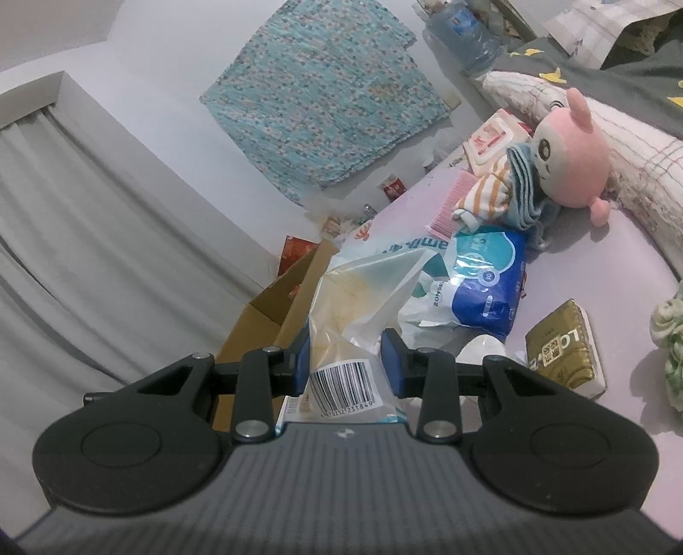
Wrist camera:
Measured point to point, the gold pack at 563,346 and the pink plush toy at 572,157 are 6.1 in apart.
Seen from the camera, the pink plush toy at 572,157 lies at a depth of 8.2 in.
In the comparison between the spot at pixel 159,98 and the gold pack at 563,346, the closer to the camera is the gold pack at 563,346.
Out of the spot at pixel 276,319 and the spot at pixel 381,26, closest to the camera is the spot at pixel 276,319.
The distance between the camera and the spot at pixel 276,322 comes out to 29.2 in.
Along the viewing axis, the spot at pixel 206,142 lies beyond the spot at pixel 513,280 by 64.3 in.
The spot at pixel 433,343 appears at a camera distance of 12.2 in.
